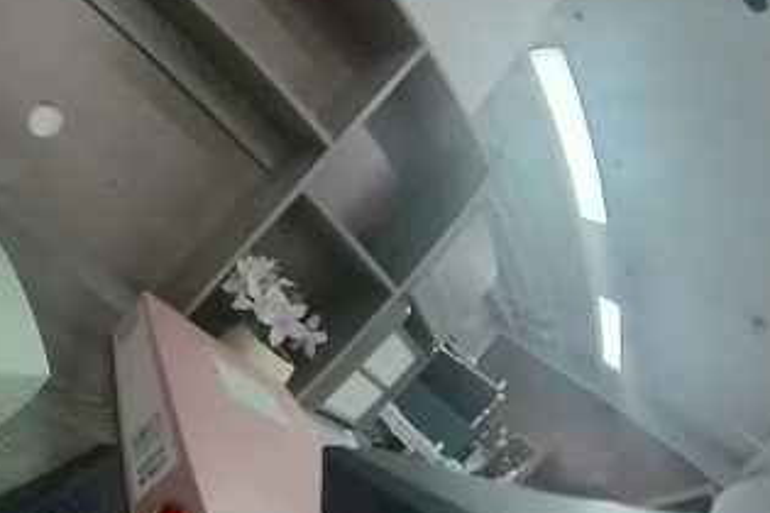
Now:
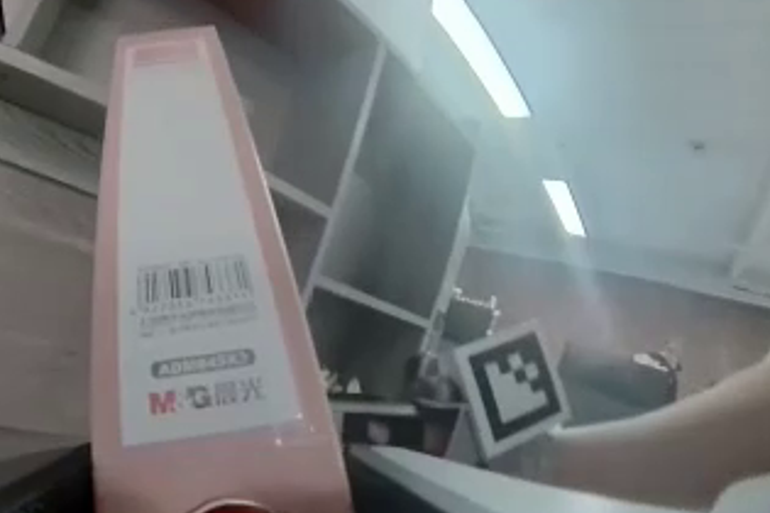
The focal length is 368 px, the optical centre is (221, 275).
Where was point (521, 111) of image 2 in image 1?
[599, 216]
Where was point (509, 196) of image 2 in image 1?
[563, 302]
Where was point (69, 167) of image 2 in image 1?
[167, 55]
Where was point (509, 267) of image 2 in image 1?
[538, 374]
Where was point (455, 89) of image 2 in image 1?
[547, 174]
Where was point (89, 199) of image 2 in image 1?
[171, 82]
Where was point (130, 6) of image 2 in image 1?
out of view
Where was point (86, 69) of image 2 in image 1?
out of view
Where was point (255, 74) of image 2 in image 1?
[326, 46]
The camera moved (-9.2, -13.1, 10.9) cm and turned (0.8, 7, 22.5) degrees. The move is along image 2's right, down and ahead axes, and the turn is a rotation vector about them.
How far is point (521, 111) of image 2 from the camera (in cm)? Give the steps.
Match in image 1: (599, 216)
Lens distortion: too large to triangulate
Depth by eye ≈ 176.7 cm
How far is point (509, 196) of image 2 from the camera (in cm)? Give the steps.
Match in image 1: (563, 302)
Lens distortion: too large to triangulate
Depth by eye ≈ 357.2 cm
